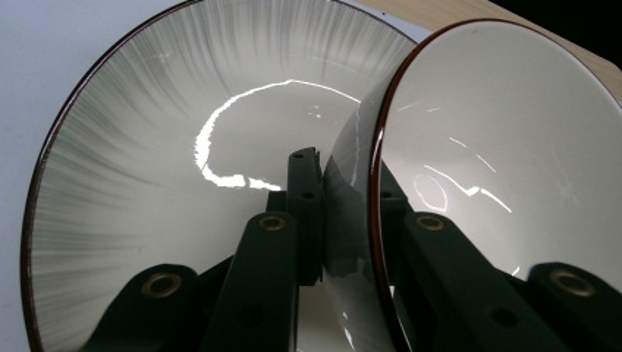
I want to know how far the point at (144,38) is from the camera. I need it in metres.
0.096 m from the camera.

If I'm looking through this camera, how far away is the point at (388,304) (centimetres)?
Maybe 6.2 cm.

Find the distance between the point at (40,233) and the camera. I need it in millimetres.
About 72 mm from the camera.

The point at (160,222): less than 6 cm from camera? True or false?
False.

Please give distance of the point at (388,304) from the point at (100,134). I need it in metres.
~0.088 m

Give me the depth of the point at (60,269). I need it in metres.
Approximately 0.074 m.

